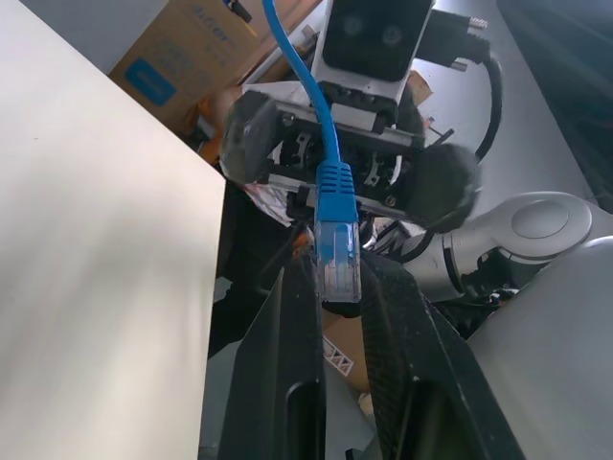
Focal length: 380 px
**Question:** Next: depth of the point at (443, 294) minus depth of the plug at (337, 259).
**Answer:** The point at (443, 294) is 219 millimetres farther back.

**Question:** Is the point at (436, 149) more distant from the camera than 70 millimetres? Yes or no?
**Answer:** yes

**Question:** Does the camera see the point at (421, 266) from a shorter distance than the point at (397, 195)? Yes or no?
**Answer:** no

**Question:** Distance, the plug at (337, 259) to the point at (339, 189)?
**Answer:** approx 24 millimetres

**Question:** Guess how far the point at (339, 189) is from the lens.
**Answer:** Looks like 111 millimetres.

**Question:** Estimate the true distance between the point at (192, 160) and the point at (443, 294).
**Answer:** 489 millimetres

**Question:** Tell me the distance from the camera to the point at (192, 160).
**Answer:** 650 millimetres.

